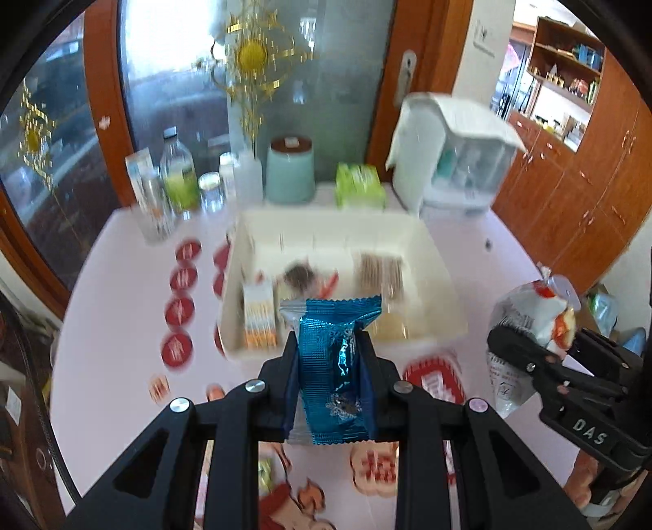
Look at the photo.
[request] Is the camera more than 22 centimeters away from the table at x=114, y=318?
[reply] Yes
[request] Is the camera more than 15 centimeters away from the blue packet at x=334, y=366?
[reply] No
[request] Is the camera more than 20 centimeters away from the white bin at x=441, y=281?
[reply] Yes
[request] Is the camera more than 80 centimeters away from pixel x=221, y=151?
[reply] No
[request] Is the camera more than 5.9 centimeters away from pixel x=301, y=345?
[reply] Yes
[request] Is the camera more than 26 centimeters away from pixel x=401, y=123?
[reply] Yes
